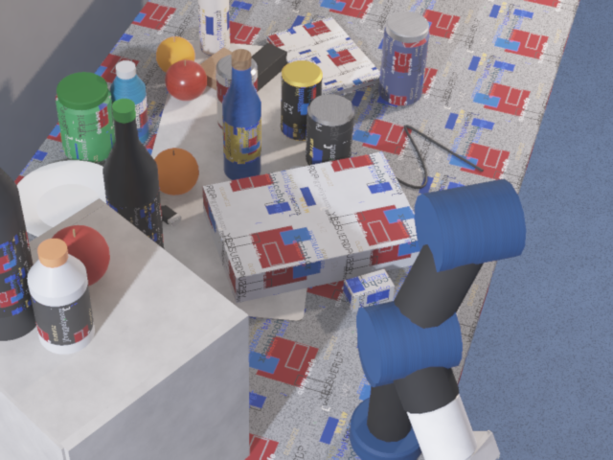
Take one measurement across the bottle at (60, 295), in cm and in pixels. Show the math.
Real size ≈ 6.0 cm
Edges: (32, 300), (88, 291)
Size in the image = √((88 − 32)² + (300 − 291)²) = 57 px
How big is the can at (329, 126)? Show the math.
Real size ≈ 10.5 cm
Edges: (328, 161), (331, 94)
Size in the image = √((331 − 328)² + (161 − 94)²) = 67 px
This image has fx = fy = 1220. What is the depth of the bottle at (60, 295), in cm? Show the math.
Depth = focal length × real size ÷ size in the image = 1220 × 6.0 ÷ 57 = 128.4 cm
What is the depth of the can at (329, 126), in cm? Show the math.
Depth = focal length × real size ÷ size in the image = 1220 × 10.5 ÷ 67 = 191.2 cm
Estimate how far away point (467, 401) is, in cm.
264.6
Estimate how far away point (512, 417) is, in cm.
262.0
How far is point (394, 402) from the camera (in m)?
1.510
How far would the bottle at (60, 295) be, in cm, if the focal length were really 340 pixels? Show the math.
Depth = focal length × real size ÷ size in the image = 340 × 6.0 ÷ 57 = 35.8 cm
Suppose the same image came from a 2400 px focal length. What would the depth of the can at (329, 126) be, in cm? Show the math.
Depth = focal length × real size ÷ size in the image = 2400 × 10.5 ÷ 67 = 376.1 cm
